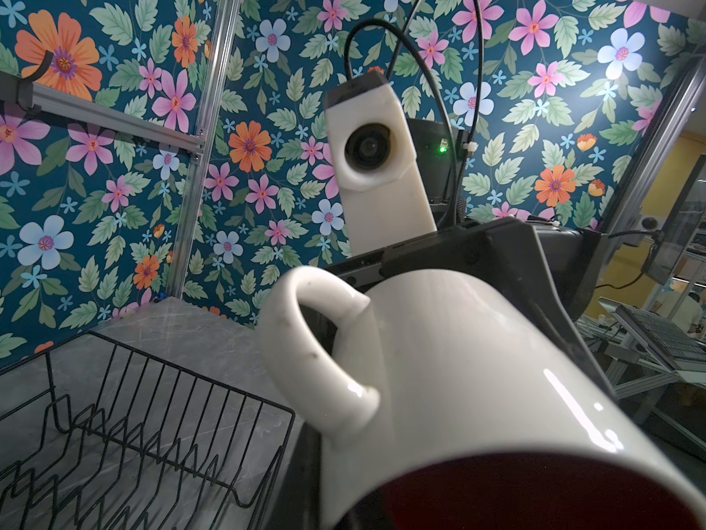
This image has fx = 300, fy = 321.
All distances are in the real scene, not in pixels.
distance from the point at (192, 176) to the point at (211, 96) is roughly 20.0 cm
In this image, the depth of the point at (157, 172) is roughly 66.6 cm.
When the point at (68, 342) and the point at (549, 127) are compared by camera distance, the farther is the point at (549, 127).
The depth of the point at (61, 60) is 41.2 cm.
